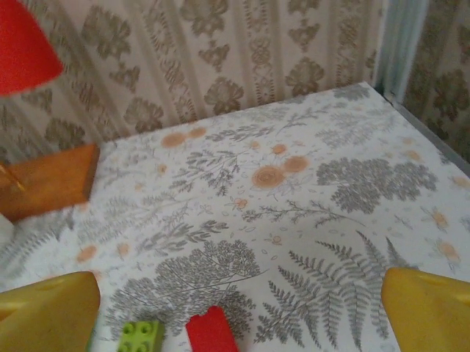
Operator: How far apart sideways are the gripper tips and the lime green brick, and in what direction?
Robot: Left by 3.1 inches
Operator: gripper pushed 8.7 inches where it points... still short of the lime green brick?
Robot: No
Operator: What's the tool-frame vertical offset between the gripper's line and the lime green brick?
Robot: Down by 5.9 inches
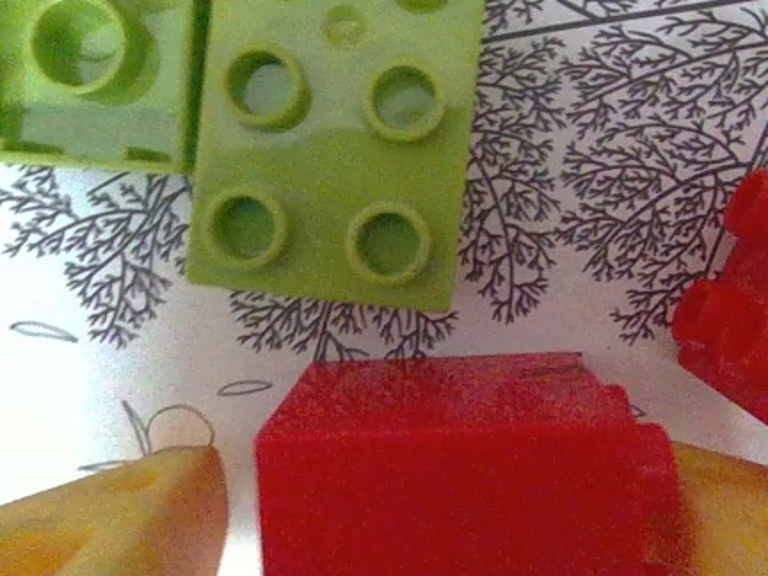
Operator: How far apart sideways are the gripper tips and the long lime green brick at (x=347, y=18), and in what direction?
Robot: Left by 0.4 inches
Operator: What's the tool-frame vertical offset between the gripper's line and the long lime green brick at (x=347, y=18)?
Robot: Up by 2.3 inches
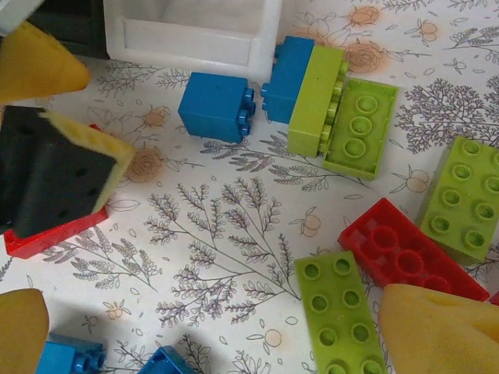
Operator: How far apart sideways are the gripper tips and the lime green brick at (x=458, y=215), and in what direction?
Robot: Right by 5.1 inches
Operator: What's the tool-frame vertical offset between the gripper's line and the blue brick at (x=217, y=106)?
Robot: Up by 0.5 inches
